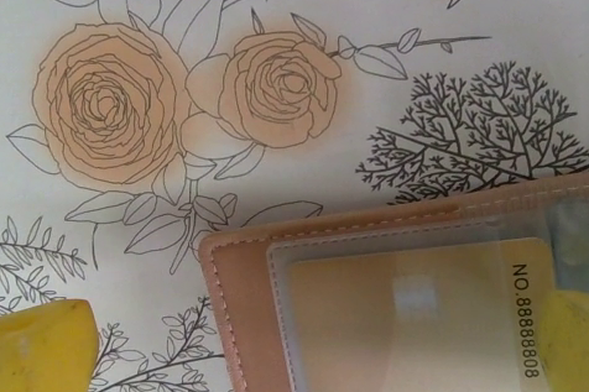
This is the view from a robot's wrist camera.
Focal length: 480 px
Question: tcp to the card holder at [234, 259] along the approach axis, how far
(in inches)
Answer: 0.8 inches from the fingertips.

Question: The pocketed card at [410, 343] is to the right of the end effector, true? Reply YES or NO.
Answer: YES

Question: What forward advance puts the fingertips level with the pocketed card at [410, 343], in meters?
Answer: Roughly 0.005 meters.

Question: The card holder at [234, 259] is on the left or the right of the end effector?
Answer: Confirmed: left.

